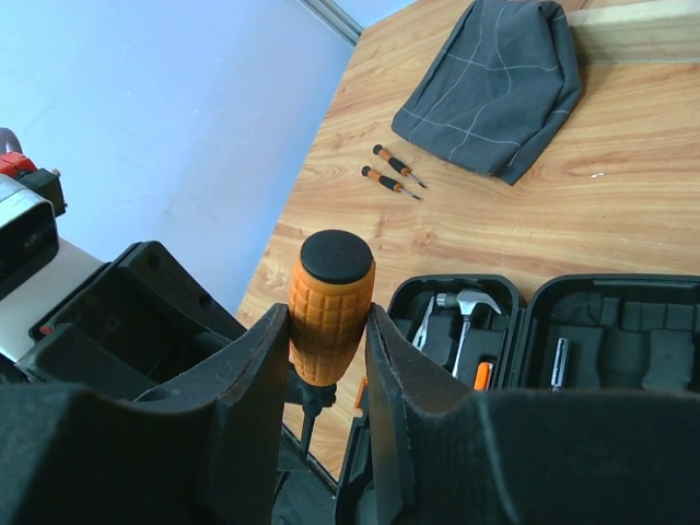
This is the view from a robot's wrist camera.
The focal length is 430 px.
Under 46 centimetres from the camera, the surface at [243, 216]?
Nope
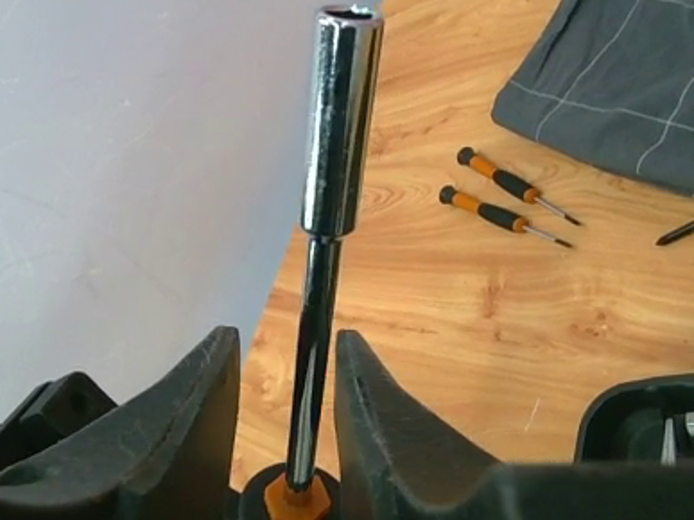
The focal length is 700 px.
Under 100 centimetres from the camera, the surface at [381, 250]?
Yep
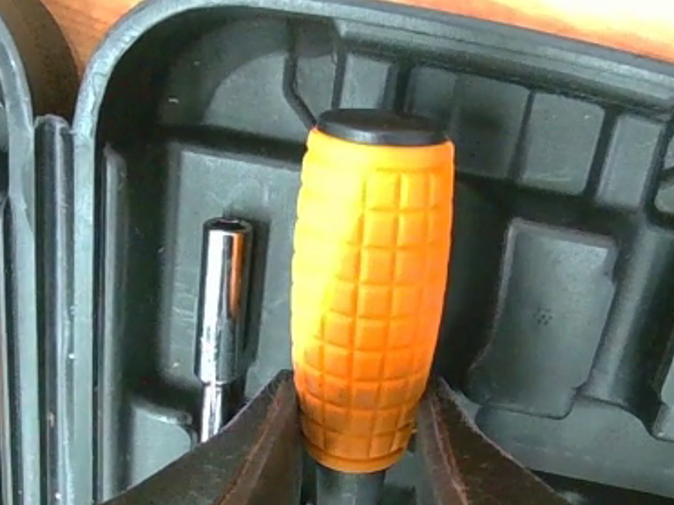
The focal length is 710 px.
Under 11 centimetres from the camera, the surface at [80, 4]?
Nope
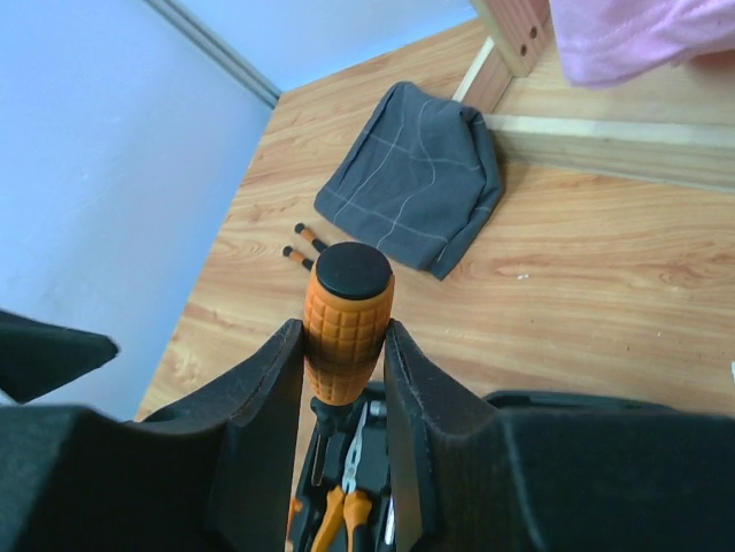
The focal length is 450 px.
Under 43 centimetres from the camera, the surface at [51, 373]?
Yep
